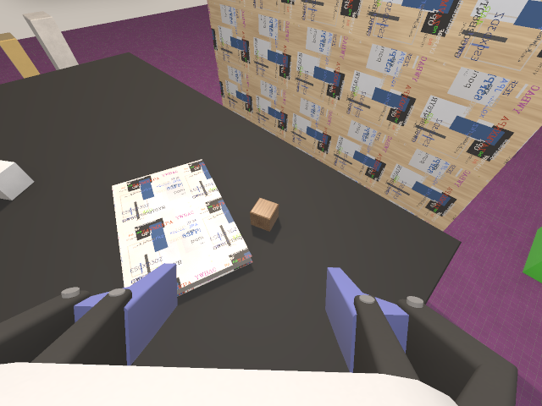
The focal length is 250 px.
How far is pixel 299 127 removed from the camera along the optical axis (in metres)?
0.925

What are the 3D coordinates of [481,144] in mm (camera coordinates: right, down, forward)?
(469, -131, 548)

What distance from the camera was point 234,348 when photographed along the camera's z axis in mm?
251

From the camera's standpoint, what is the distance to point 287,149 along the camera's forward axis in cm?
47.2

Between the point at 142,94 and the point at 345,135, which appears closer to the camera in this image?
the point at 142,94

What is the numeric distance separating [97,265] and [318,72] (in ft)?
2.418

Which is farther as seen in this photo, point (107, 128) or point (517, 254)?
point (517, 254)

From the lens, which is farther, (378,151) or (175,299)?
(378,151)

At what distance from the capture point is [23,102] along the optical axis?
590 mm

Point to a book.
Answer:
[177,227]

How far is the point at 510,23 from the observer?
0.425 meters

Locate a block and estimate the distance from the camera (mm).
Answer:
[264, 214], 329 mm

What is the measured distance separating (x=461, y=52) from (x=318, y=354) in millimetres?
612

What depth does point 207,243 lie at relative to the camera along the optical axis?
315 millimetres

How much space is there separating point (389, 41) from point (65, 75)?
86.4 cm

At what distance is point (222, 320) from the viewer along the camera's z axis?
0.884ft

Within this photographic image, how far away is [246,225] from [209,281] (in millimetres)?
93

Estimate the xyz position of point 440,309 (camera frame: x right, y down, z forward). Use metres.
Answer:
(0.638, 0.402, 0.923)

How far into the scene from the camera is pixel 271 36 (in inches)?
31.32
